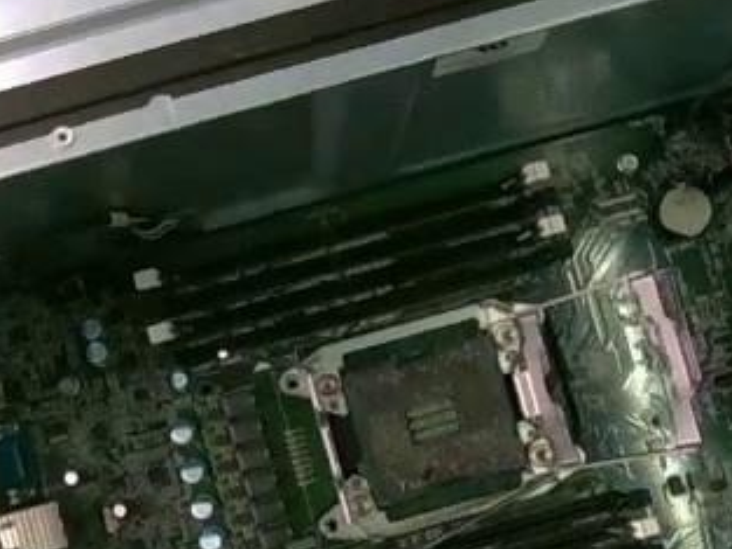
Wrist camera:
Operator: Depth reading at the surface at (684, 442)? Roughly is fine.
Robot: 352 millimeters.
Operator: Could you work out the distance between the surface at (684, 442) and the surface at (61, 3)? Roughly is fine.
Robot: 302 millimeters.
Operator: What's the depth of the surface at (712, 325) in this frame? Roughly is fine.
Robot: 361 millimeters.
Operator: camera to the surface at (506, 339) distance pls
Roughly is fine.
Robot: 351 millimeters.
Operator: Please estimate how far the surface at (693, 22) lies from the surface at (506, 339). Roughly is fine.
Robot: 127 millimeters.
